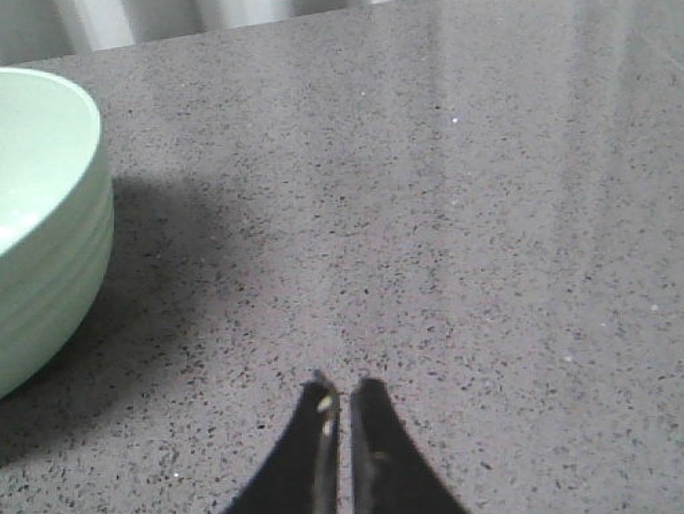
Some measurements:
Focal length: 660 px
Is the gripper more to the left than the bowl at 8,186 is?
no
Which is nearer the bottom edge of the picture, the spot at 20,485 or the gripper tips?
the spot at 20,485
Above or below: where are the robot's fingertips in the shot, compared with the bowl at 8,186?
below
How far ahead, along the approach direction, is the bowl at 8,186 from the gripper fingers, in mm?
approximately 249 millimetres
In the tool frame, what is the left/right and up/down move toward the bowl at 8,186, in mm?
174 millimetres left and 24 millimetres down
